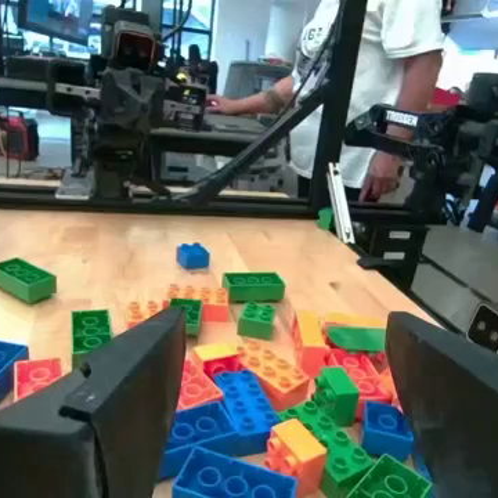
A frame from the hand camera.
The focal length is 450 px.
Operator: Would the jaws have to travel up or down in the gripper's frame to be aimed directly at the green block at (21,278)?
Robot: down
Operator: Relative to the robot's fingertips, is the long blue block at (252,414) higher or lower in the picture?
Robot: lower
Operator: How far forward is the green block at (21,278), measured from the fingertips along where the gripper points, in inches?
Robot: 12
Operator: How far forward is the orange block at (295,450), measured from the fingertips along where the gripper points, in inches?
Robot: 5
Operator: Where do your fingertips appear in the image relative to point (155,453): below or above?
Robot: above
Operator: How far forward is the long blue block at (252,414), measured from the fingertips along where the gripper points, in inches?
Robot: 6
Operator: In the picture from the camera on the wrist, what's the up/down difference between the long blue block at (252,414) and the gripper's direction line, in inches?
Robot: 6 down
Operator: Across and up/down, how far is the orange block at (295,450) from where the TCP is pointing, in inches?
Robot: 1 right / 6 down
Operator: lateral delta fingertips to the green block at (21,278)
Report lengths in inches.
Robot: 9 left
